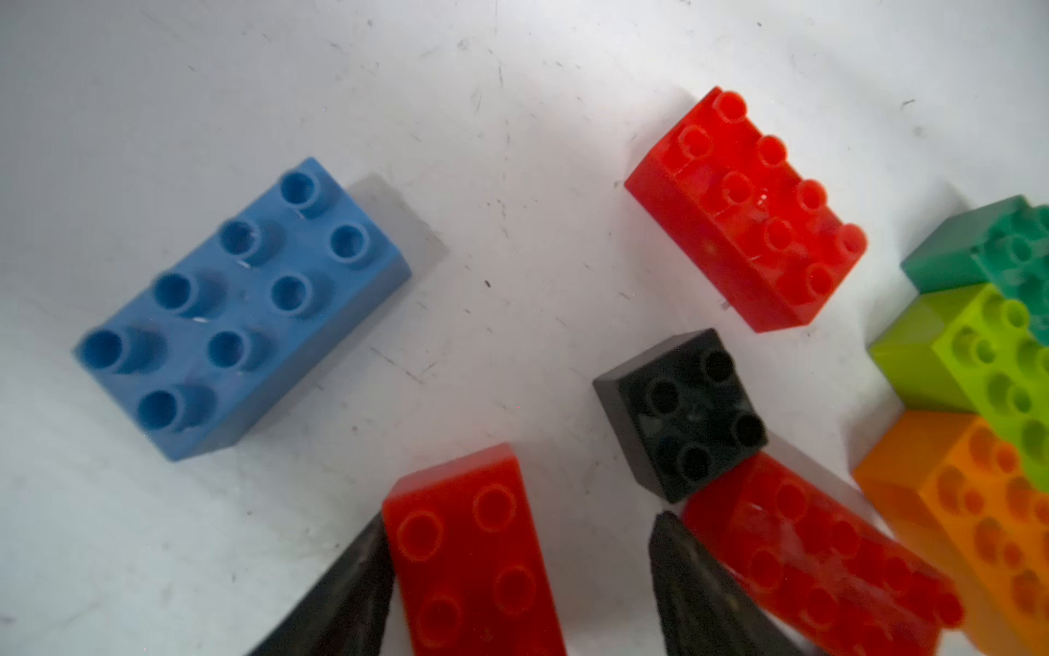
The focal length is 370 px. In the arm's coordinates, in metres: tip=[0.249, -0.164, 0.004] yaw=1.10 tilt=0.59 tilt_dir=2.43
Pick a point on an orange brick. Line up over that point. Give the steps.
Orange brick: pixel (941, 479)
Where the gripper would land: (522, 529)
Gap right in the picture ≈ 0.113 m
Gap up in the picture ≈ 0.009 m
Picture right, in the arm's axes = (cos(yaw), sin(yaw)) = (cos(1.10), sin(1.10)) = (0.454, 0.891)
Picture up, in the arm's axes = (-sin(yaw), cos(yaw)) = (-0.891, 0.454)
Move = gap right · picture right + gap up · picture up = 0.113 · (0.454, 0.891) + 0.009 · (-0.891, 0.454) = (0.043, 0.105) m
New position = tip + move = (0.249, -0.164) + (0.043, 0.105) = (0.292, -0.059) m
Distance to move = √(0.043² + 0.105²) = 0.113 m
Already lined up (within 0.02 m)? 0.113 ≥ 0.02, so no
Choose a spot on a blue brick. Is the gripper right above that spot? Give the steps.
Blue brick: pixel (213, 343)
Where the gripper would land: (522, 529)
Gap right in the picture ≈ -0.065 m
Gap up in the picture ≈ 0.044 m
Picture right, in the arm's axes = (cos(yaw), sin(yaw)) = (cos(1.10), sin(1.10)) = (0.454, 0.891)
Picture up, in the arm's axes = (-sin(yaw), cos(yaw)) = (-0.891, 0.454)
Move = gap right · picture right + gap up · picture up = -0.065 · (0.454, 0.891) + 0.044 · (-0.891, 0.454) = (-0.069, -0.038) m
New position = tip + move = (0.249, -0.164) + (-0.069, -0.038) = (0.180, -0.202) m
Distance to move = √((-0.069)² + (-0.038)²) = 0.079 m
Lined up (within 0.02 m)? 0.079 ≥ 0.02, so no
